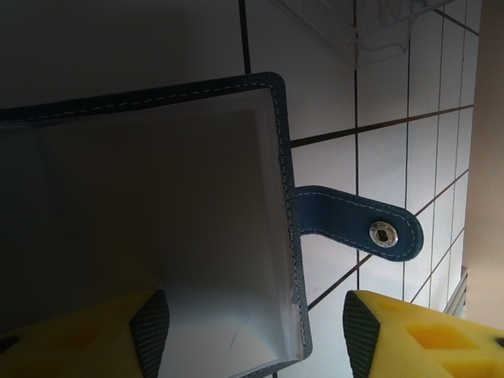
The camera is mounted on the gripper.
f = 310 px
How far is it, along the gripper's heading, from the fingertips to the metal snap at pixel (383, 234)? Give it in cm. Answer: Approx. 1.8 centimeters.
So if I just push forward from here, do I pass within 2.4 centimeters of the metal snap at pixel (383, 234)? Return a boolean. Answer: False
